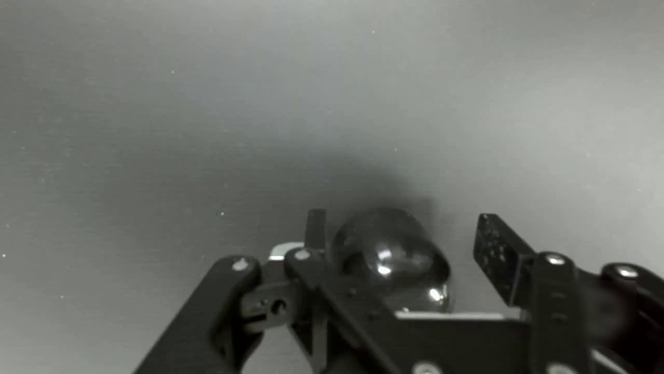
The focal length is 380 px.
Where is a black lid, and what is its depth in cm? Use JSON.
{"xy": [389, 260], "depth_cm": 15.8}
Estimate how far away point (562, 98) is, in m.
0.18
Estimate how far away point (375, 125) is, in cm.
18.3
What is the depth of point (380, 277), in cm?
15.6
